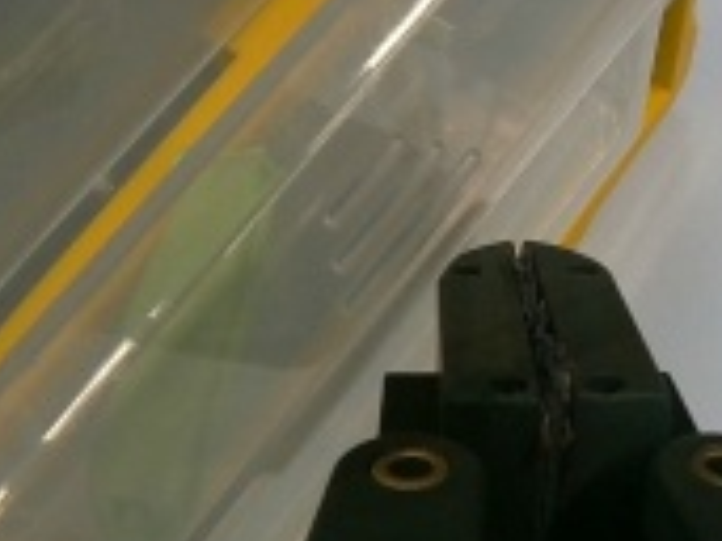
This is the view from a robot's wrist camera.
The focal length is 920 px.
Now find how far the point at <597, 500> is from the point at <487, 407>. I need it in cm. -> 1.3 centimeters
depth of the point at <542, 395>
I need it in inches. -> 3.3 inches
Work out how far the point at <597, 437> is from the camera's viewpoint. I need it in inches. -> 3.2 inches
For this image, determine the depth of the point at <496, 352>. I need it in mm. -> 91 millimeters
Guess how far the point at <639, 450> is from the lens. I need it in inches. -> 3.2 inches
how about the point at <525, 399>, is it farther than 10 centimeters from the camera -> No
